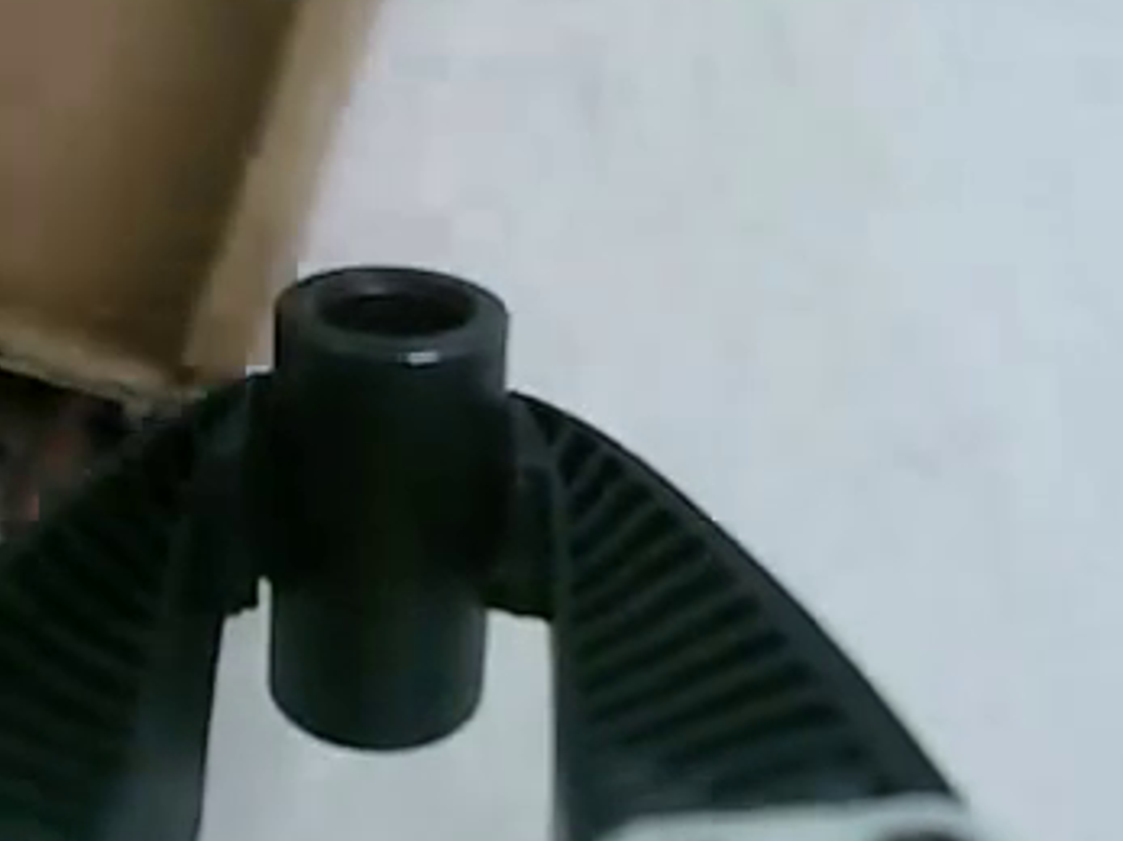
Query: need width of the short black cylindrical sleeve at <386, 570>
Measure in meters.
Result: ~0.022 meters
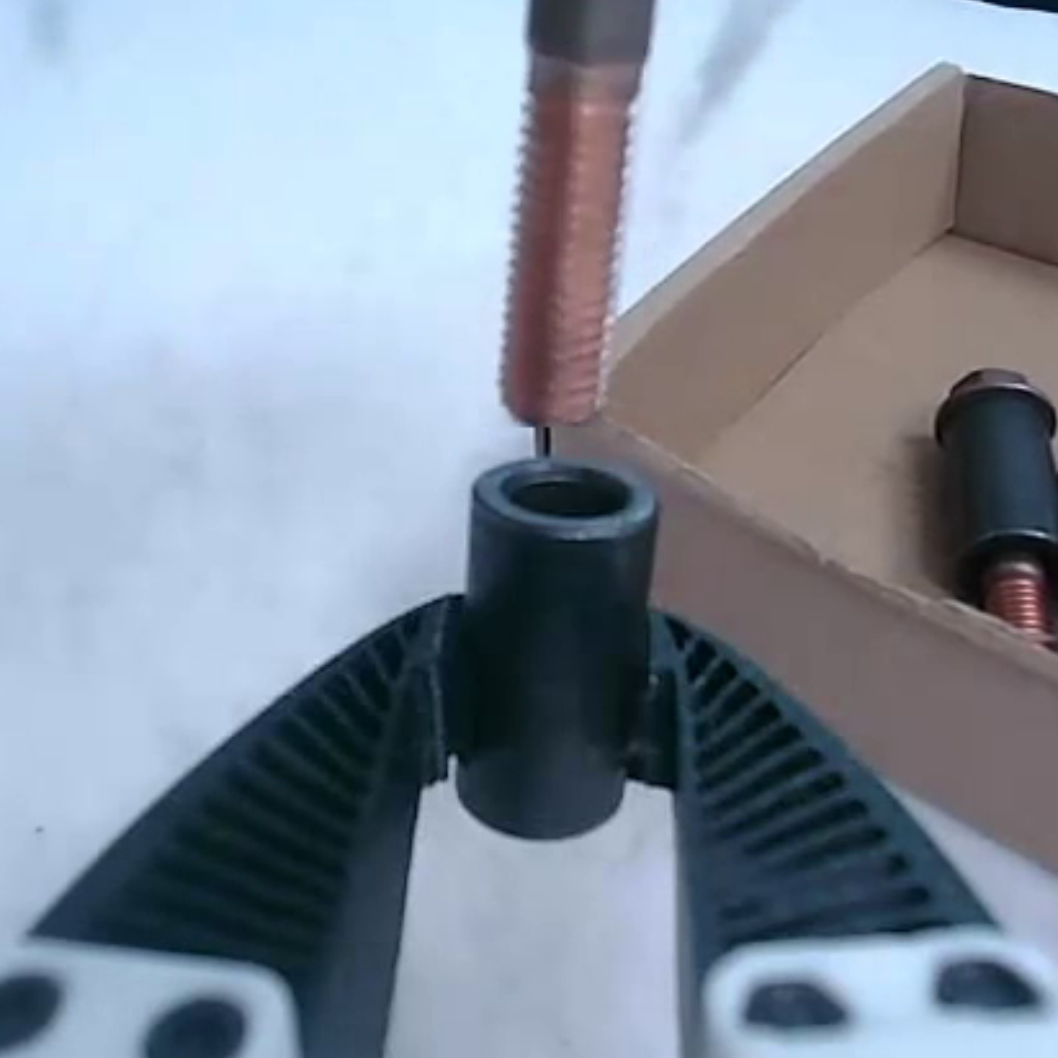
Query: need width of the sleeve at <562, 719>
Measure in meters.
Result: ~0.021 meters
